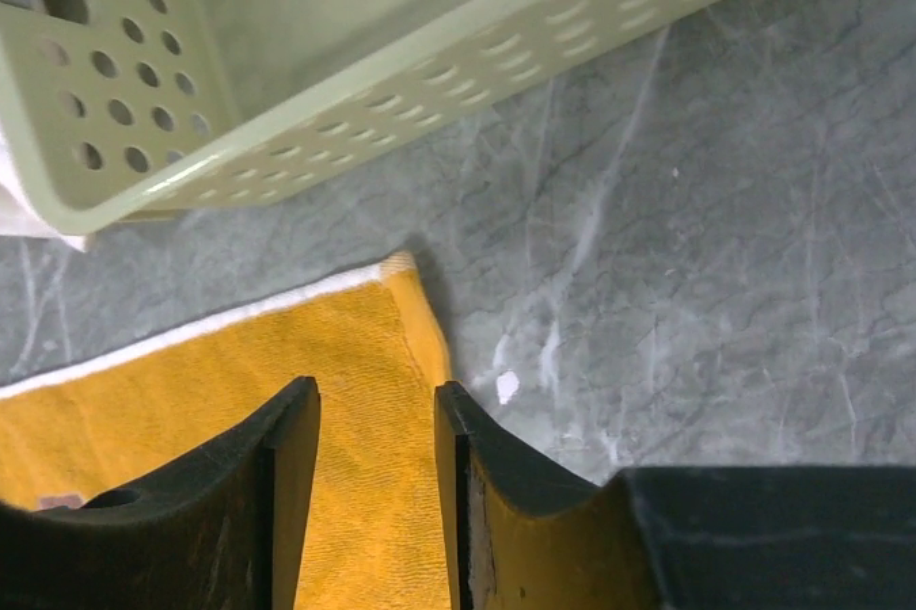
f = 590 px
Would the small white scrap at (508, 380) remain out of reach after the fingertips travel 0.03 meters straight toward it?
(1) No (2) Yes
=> (2)
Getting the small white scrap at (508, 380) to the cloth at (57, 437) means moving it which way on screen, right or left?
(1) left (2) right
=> (1)
